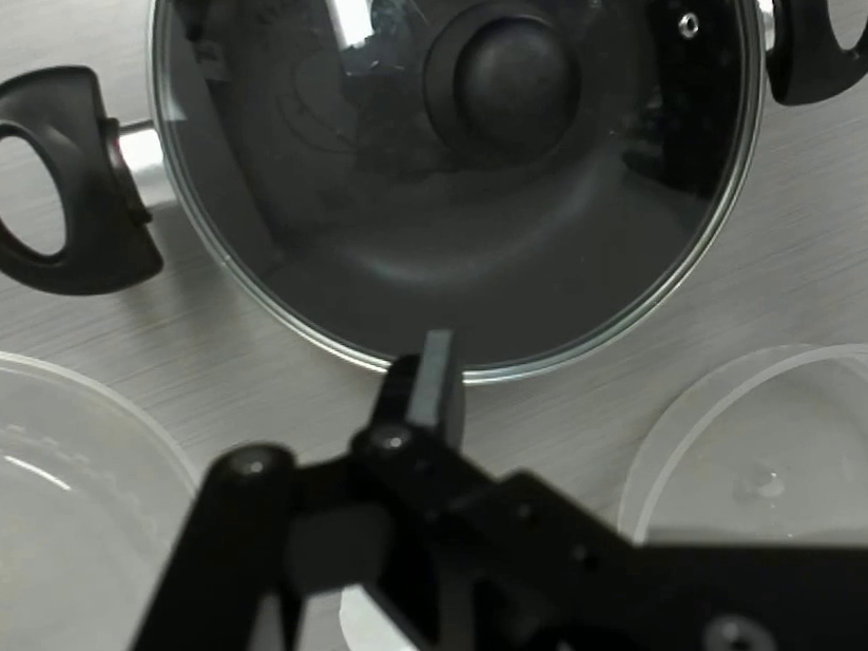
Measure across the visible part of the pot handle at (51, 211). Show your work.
True size ≈ 7.7 cm
Opposite edges: (6, 82), (80, 295)
Apparent size = sqrt((80 - 6)^2 + (295 - 82)^2) = 225 px
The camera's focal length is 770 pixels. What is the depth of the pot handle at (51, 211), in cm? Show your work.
Depth = focal length * true size / apparent size = 770 * 7.7 / 225 = 26.4 cm
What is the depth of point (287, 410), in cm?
42.0
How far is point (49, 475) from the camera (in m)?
0.353
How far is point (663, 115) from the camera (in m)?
0.340
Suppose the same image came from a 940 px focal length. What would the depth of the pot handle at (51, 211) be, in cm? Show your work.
Depth = focal length * true size / apparent size = 940 * 7.7 / 225 = 32.2 cm
